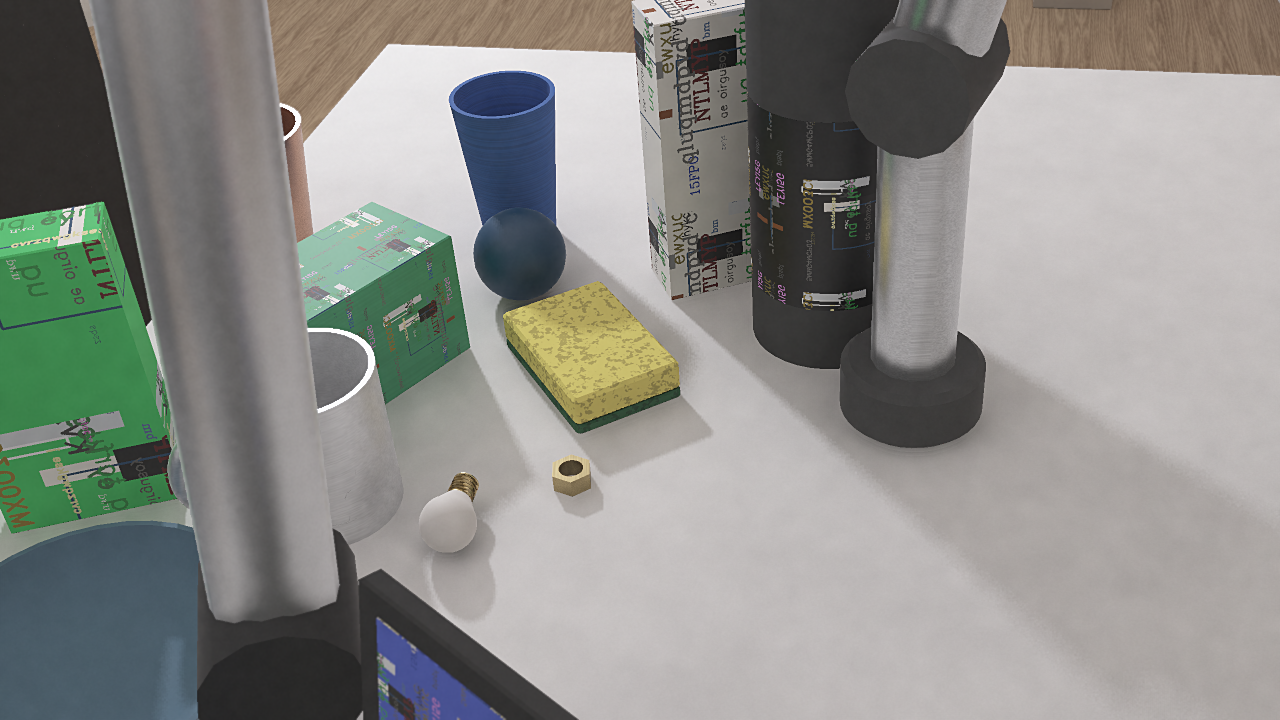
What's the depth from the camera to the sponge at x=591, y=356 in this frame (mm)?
In camera coordinates, the sponge at x=591, y=356 has a depth of 796mm.

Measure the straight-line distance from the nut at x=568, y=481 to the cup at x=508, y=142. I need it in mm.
The nut at x=568, y=481 and the cup at x=508, y=142 are 243mm apart.

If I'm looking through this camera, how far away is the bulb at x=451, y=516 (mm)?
Along the camera's viewing axis, the bulb at x=451, y=516 is 696mm out.

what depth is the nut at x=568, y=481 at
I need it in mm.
In this image, the depth of the nut at x=568, y=481 is roughly 734mm.

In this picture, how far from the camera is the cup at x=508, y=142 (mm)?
The cup at x=508, y=142 sits 873mm from the camera.

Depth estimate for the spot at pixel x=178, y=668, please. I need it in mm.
The distance from the camera to the spot at pixel x=178, y=668 is 657mm.

